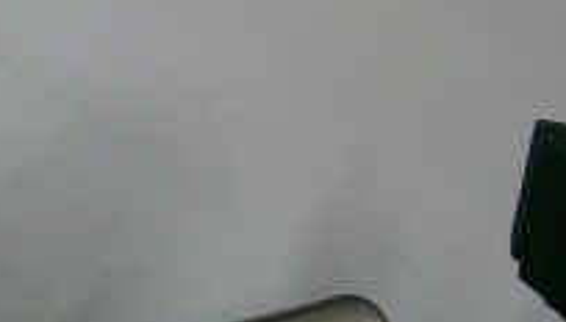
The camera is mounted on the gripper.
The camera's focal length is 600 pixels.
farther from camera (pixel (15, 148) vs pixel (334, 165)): Pixel (334, 165)
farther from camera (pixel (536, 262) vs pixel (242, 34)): Pixel (242, 34)
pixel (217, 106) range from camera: 6.8 in
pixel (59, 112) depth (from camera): 6.1 in
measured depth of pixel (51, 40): 6.7 in
